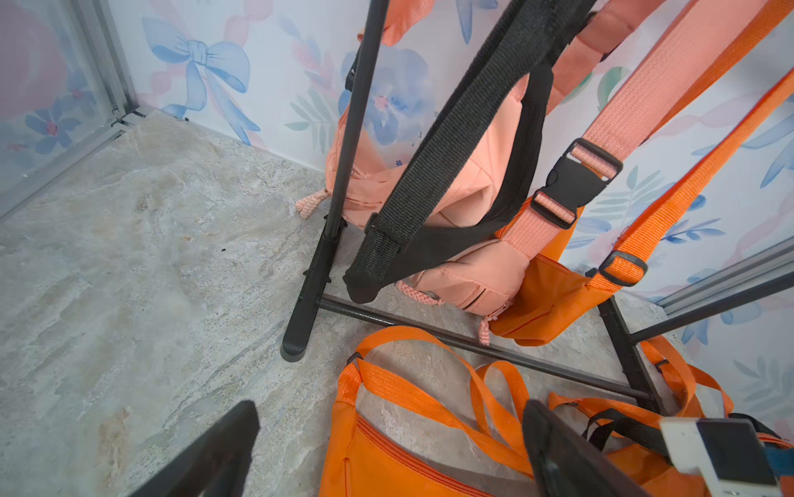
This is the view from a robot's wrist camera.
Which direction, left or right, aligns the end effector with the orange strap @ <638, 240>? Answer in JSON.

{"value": "right"}

